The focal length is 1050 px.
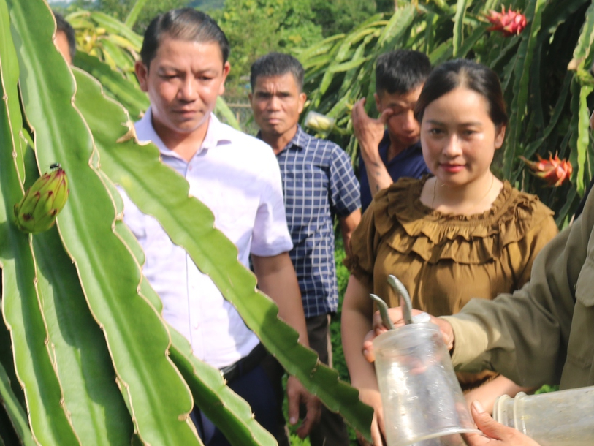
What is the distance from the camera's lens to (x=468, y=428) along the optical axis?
157cm

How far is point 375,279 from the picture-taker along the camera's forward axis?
9.33 feet

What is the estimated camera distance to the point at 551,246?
2206 mm

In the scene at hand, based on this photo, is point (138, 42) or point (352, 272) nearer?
point (352, 272)

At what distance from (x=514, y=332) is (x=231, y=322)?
3.82ft

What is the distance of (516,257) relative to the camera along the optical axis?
2653mm

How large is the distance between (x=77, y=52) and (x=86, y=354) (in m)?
0.89

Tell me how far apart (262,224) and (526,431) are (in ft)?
5.14

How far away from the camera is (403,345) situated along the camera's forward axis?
64.6 inches

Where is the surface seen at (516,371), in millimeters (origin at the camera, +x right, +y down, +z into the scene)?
(446, 301, 2099)

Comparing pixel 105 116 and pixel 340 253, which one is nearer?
pixel 105 116

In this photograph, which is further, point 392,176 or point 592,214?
point 392,176

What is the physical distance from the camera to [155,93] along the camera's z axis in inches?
123

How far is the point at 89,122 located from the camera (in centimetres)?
140

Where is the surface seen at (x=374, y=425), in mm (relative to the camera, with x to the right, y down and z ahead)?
(163, 422, 2184)

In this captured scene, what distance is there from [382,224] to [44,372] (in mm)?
1777

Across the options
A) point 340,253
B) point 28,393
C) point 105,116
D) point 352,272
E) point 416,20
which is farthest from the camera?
point 340,253

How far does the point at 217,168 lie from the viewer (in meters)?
3.15

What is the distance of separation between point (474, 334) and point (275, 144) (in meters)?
2.31

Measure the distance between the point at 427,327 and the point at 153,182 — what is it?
505 millimetres

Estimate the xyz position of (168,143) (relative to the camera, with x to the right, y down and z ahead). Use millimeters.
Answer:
(-379, -238, 3179)

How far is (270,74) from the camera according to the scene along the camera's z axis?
4202 millimetres

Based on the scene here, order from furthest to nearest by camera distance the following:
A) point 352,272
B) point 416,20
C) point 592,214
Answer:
1. point 416,20
2. point 352,272
3. point 592,214
